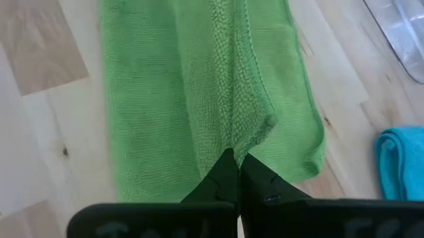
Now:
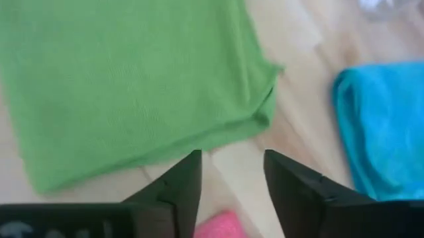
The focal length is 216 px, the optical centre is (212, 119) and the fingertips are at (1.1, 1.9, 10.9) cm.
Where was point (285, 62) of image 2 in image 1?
[333, 116]
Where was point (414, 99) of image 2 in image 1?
out of view
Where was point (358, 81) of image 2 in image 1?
[403, 143]
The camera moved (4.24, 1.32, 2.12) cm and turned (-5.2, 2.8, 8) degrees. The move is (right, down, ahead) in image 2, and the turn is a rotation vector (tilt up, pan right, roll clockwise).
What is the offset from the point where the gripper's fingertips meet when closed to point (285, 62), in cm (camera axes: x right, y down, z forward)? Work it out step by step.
Same point in image 1: (333, 116)
Lens distortion: small
With the camera's turn undone = (333, 116) rotated by (5.2, -2.8, -8) degrees = (318, 81)
Parallax in x = 318 - 285 = 33 px
Pixels from centre = 318 - 212 = 106 px
Depth = (focal length * move right - pixels from centre * move ahead) / parallax = (216 * 4.24 - 106 * 2.12) / 33 = (915.84 - 224.72) / 33 = 691.12 / 33 = 20.9 cm
Right of the camera: about 7.1 cm
Down from the camera: about -5.7 cm
Offset = (right, down, depth) - fingertips = (7.1, -5.7, 20.9) - (1.1, 1.9, 10.9) = (6.0, -7.6, 10.0) cm
Is that point where the fingertips would close? no
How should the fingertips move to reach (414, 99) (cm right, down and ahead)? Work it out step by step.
Same point in image 1: out of view, so can't triangulate
Depth: about 21.2 cm
Right of the camera: about 20.1 cm
Down from the camera: about -2.0 cm
Offset = (right, down, depth) - fingertips = (20.1, -2.0, 21.2) - (1.1, 1.9, 10.9) = (19.0, -3.9, 10.3) cm
Is that point where the fingertips would close? no
